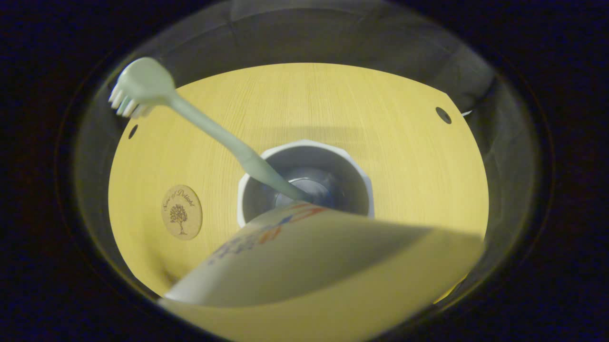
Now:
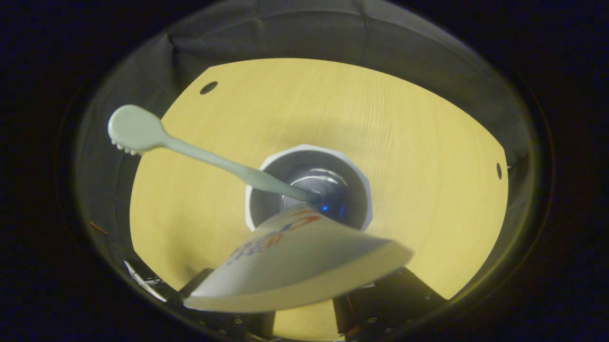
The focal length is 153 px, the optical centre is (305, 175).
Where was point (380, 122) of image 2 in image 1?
[232, 117]
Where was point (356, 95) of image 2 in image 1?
[217, 101]
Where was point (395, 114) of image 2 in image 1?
[250, 102]
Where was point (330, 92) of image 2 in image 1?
[198, 108]
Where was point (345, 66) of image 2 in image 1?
[221, 75]
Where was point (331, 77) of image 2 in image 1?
[204, 93]
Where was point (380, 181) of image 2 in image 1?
[229, 174]
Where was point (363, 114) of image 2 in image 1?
[218, 117]
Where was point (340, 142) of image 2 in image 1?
[198, 150]
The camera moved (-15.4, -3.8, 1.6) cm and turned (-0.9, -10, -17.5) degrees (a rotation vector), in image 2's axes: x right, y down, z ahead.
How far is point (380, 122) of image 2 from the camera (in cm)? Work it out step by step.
Match in image 1: (232, 117)
Lens distortion: too large to triangulate
Estimated depth ≈ 19.7 cm
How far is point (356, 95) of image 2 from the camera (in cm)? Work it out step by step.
Match in image 1: (217, 101)
Lens distortion: too large to triangulate
Estimated depth ≈ 21.4 cm
